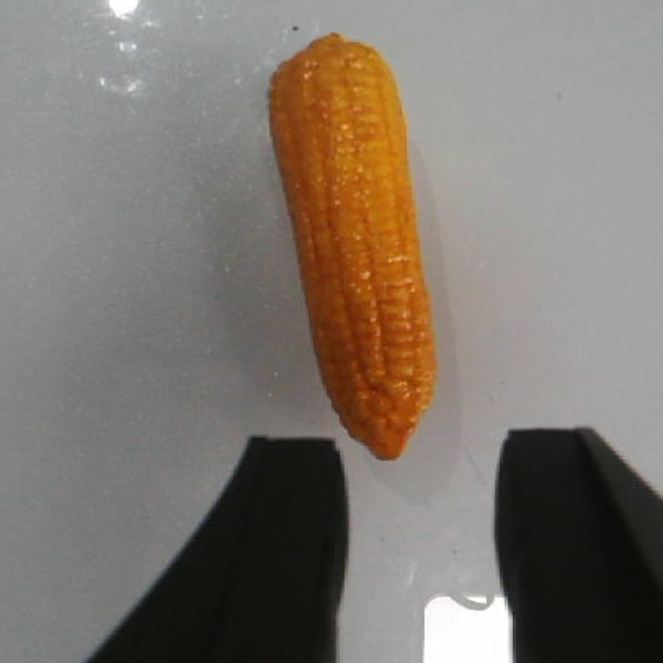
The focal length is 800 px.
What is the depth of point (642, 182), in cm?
29.7
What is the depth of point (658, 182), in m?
0.30
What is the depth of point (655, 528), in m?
0.08
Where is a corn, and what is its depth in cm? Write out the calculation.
Pixel: (337, 118)
Edge pixels: (320, 40), (403, 450)
Span in the image = sqrt((403 - 320)**2 + (450 - 40)**2) = 418 px
Physical span ~ 13.3 cm
Distance = focal length * physical span / span in the image = 800 * 13.3 / 418 = 25.5 cm
